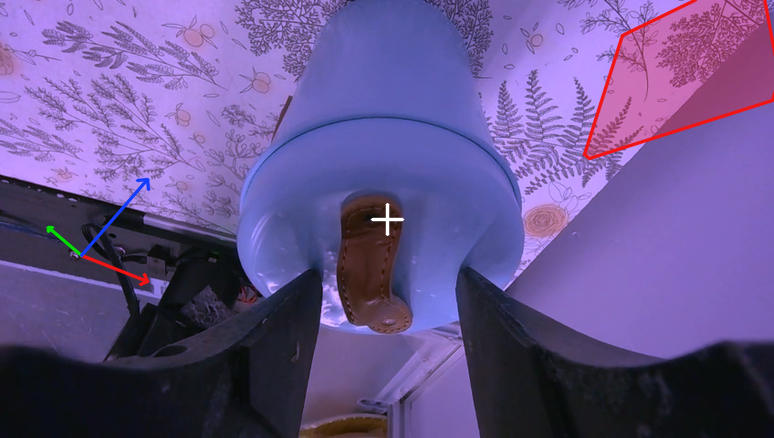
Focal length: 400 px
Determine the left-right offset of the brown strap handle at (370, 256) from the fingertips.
left by 0.2 in
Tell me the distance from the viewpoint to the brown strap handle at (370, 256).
4.7 in
